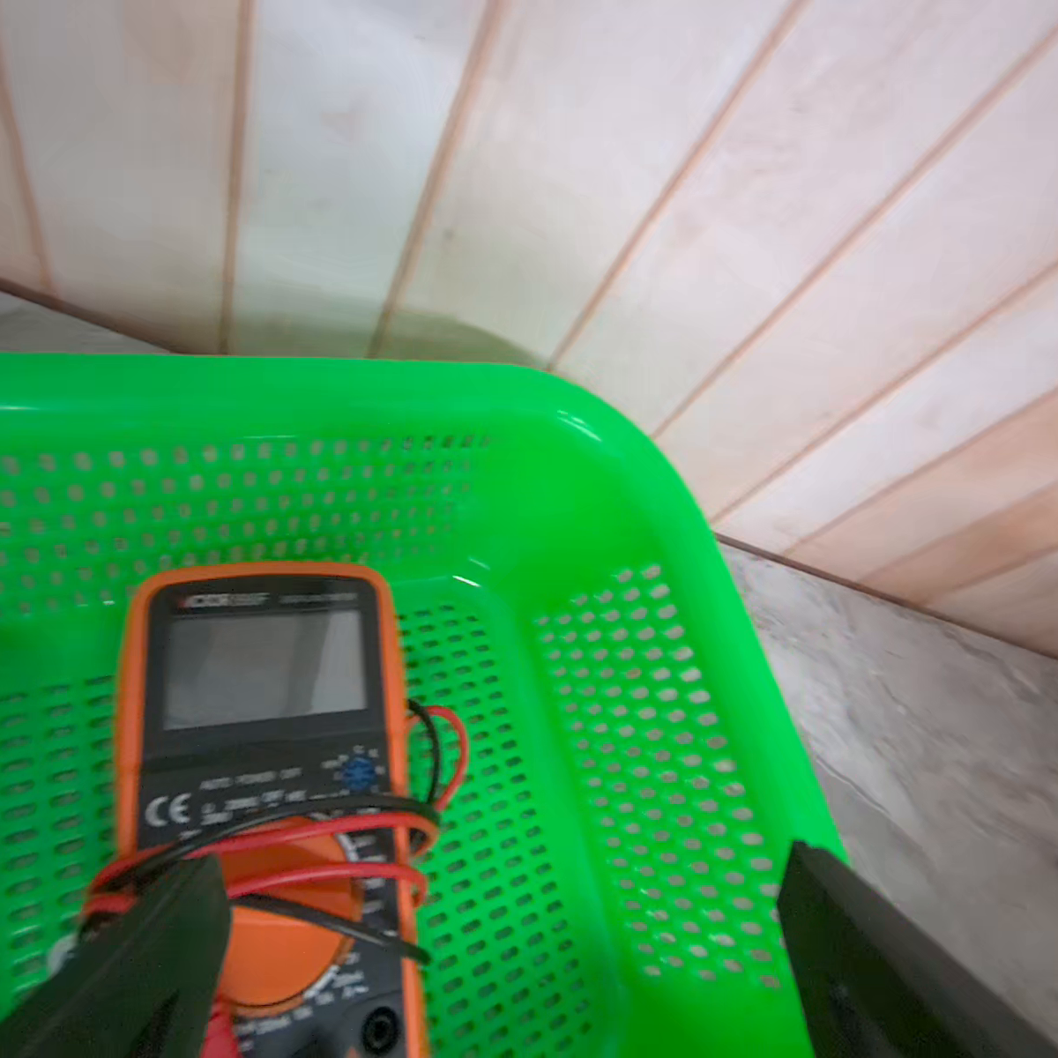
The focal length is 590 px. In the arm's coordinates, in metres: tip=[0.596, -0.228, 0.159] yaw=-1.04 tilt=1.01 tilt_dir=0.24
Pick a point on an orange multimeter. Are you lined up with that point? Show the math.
Orange multimeter: at (267, 733)
Going straight down, the gripper lands at: (381, 873)
Gap right in the image ≈ -0.034 m
Gap up in the image ≈ 0.034 m
Image right, in the arm's axes = (cos(yaw), sin(yaw)) = (cos(-1.04), sin(-1.04)) = (0.506, -0.862)
Image up, in the arm's axes = (-sin(yaw), cos(yaw)) = (0.862, 0.506)
Move = gap right × image right + gap up × image up = -0.034 × (0.506, -0.862) + 0.034 × (0.862, 0.506) = (0.012, 0.047) m
New position = tip + move = (0.596, -0.228) + (0.012, 0.047) = (0.608, -0.181) m
Length of the move = √(0.012² + 0.047²) = 0.049 m
Lined up (within 0.02 m)? 0.049 ≥ 0.02, so no
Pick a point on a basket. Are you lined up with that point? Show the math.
Basket: at (220, 386)
Going straight down, the gripper lands at: (381, 873)
Gap right in the image ≈ -0.062 m
Gap up in the image ≈ 0.105 m
Image right, in the arm's axes = (cos(yaw), sin(yaw)) = (cos(-1.04), sin(-1.04)) = (0.506, -0.862)
Image up, in the arm's axes = (-sin(yaw), cos(yaw)) = (0.862, 0.506)
Move = gap right × image right + gap up × image up = -0.062 × (0.506, -0.862) + 0.105 × (0.862, 0.506) = (0.059, 0.107) m
New position = tip + move = (0.596, -0.228) + (0.059, 0.107) = (0.655, -0.121) m
Length of the move = √(0.059² + 0.107²) = 0.122 m
Lined up (within 0.02 m)? 0.122 ≥ 0.02, so no
